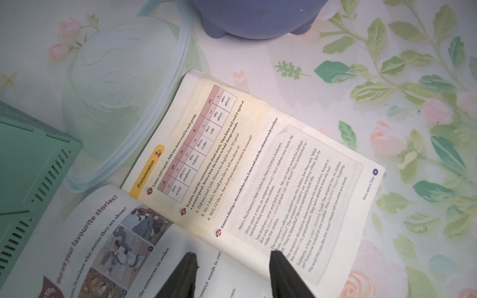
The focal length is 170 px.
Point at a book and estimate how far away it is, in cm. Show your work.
Location: (256, 185)
Edges: (124, 182), (344, 283)
Apparent span = √((344 − 124)² + (283 − 182)²) = 242 px
Actual span ≈ 27.1 cm
Distance = focal length × actual span / apparent span = 170 × 27.1 / 242 = 19.0 cm
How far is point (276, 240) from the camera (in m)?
0.187
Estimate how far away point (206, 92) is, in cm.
21.0
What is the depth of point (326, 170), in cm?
19.8
